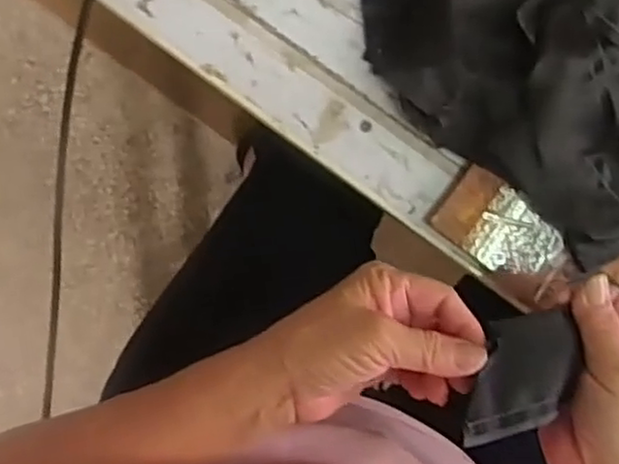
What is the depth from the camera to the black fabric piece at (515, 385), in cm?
36.0
